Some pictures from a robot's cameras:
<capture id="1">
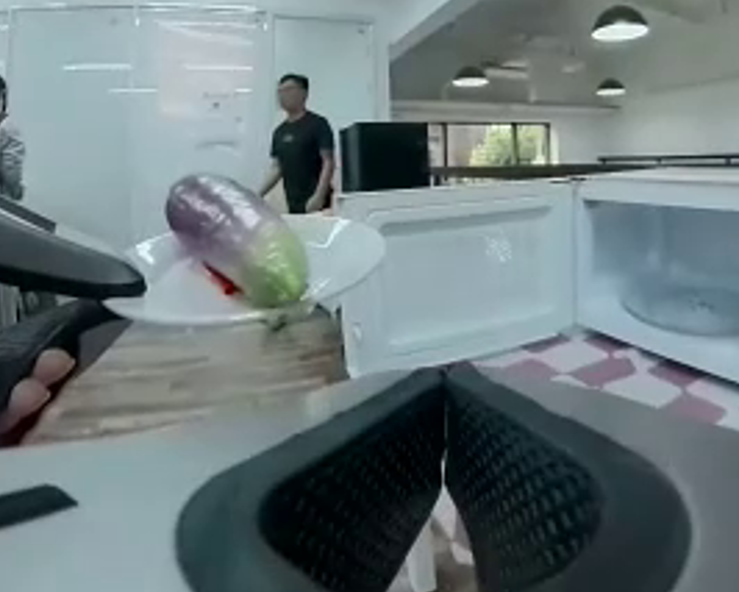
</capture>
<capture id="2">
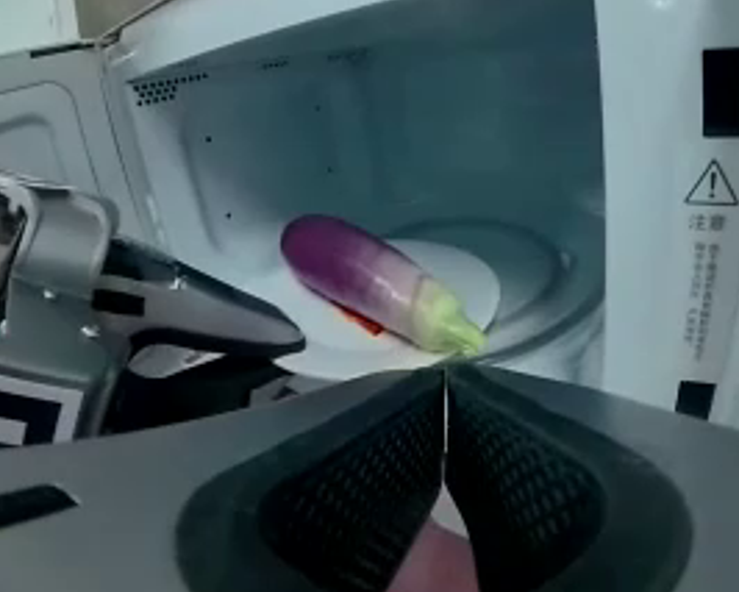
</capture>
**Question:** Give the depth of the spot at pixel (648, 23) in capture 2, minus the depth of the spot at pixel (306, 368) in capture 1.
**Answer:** -2.10 m

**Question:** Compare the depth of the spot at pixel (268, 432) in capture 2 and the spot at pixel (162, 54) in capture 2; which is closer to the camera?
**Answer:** the spot at pixel (268, 432) in capture 2

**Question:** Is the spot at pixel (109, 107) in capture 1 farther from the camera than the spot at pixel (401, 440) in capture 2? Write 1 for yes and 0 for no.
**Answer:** 1

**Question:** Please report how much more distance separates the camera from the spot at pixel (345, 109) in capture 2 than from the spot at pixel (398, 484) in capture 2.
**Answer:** 0.28 m

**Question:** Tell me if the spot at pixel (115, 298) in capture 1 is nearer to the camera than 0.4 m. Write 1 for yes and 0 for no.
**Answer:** 1

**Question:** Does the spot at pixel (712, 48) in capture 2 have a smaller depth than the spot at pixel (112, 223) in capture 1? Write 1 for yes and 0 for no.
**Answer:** 1

